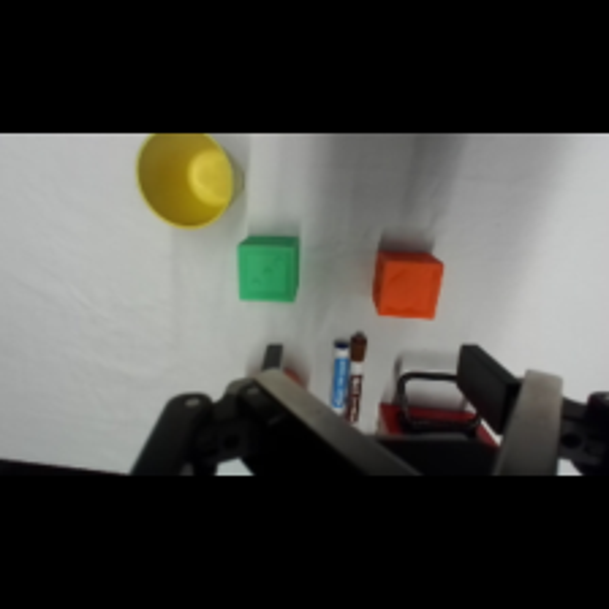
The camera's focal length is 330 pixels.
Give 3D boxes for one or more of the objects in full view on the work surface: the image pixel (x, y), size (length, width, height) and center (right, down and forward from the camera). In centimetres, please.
- orange cube: [406, 284], [6.0, 5.9, 5.2], [9.9, -2.4, 33.8] cm
- green cube: [267, 265], [6.1, 5.6, 5.1], [-3.2, -4.0, 34.1] cm
- yellow cup: [188, 180], [8.1, 7.2, 7.5], [-9.9, -11.3, 30.7] cm
- brown marker: [357, 343], [11.7, 1.8, 1.6], [6.2, 9.0, 39.9] cm

